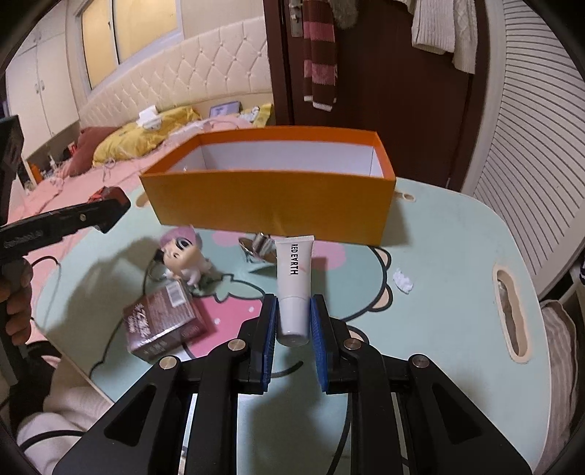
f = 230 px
Of the point at (228, 289) and the point at (170, 206), the one nearer the lens is the point at (228, 289).
The camera sees the point at (293, 394) at a depth of 0.110 m.
With the point at (185, 304) set to zero depth, the point at (253, 251) sits at 0.028 m.
